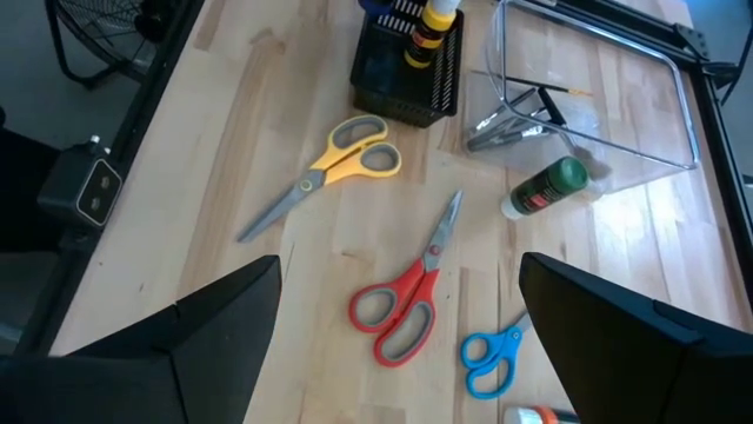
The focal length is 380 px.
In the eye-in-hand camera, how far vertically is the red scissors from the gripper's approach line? Down by 5.6 in
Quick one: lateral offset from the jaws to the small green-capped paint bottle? Right by 6.1 in
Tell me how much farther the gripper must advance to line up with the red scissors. Approx. 8.3 in
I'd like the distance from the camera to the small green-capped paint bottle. Approx. 13.4 in
